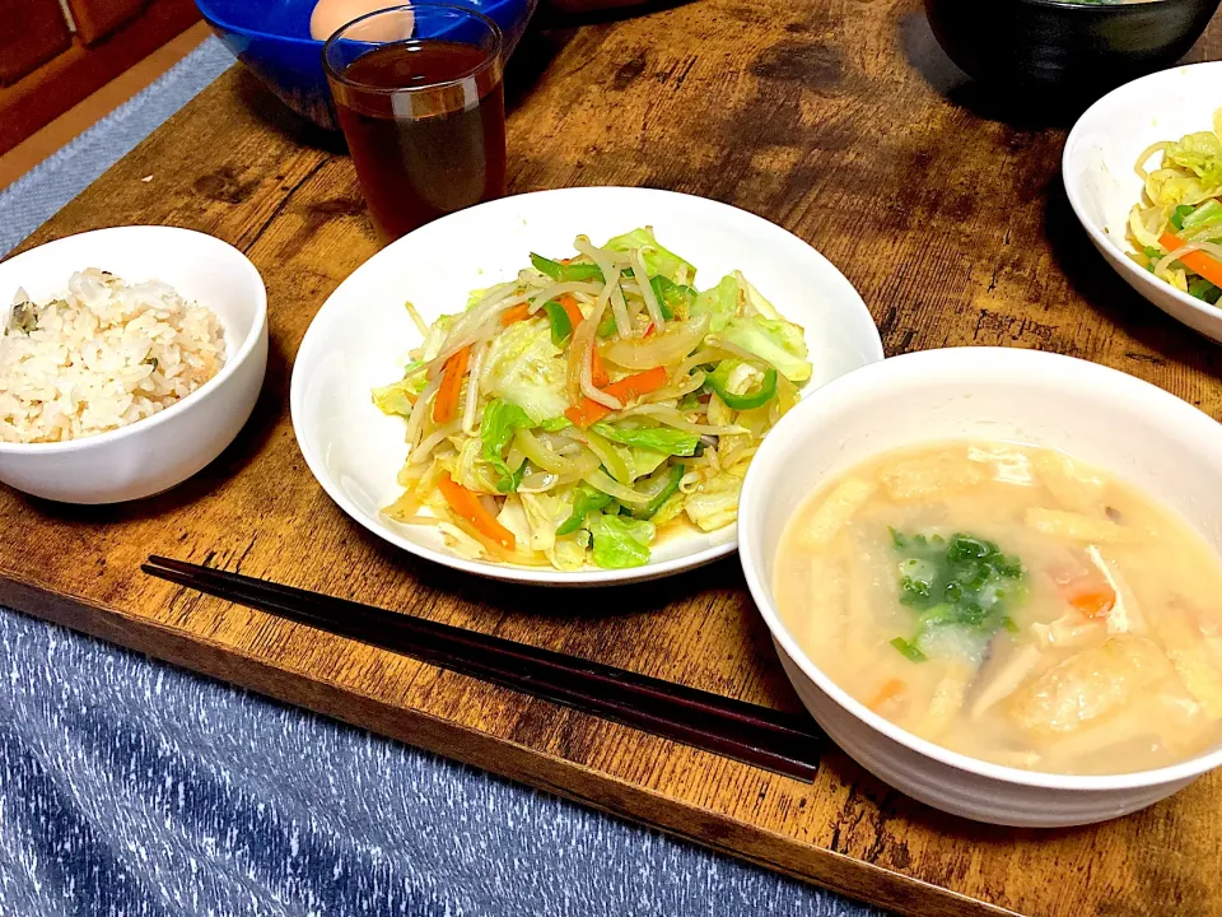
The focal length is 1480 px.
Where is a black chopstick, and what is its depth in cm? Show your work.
Location: (533, 673)
Edges: (141, 566), (819, 754)
Size in pixels = sqrt((819 - 141)^2 + (754 - 566)^2) = 704 px
Actual size: about 21.5 cm
Depth = focal length * actual size / size in pixels = 1480 * 21.5 / 704 = 45.2 cm
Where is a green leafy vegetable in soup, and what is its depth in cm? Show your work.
Location: (955, 587)
Edges: (900, 594), (1022, 580)
Size in pixels = sqrt((1022 - 900)^2 + (594 - 580)^2) = 123 px
Actual size: about 3.5 cm
Depth = focal length * actual size / size in pixels = 1480 * 3.5 / 123 = 42.1 cm
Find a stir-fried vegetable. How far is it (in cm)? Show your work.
Location: (591, 408)
Edges: (400, 476), (801, 331)
Size in pixels = sqrt((801 - 400)^2 + (476 - 331)^2) = 426 px
Actual size: about 14.6 cm
Depth = focal length * actual size / size in pixels = 1480 * 14.6 / 426 = 50.7 cm
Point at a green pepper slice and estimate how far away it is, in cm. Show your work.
Location: (742, 399)
Edges: (709, 380), (775, 395)
Size in pixels = sqrt((775 - 709)^2 + (395 - 380)^2) = 68 px
Actual size: about 2.3 cm
Depth = focal length * actual size / size in pixels = 1480 * 2.3 / 68 = 50.1 cm
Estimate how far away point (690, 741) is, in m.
0.442
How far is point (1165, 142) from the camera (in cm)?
61.6
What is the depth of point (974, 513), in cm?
43.7
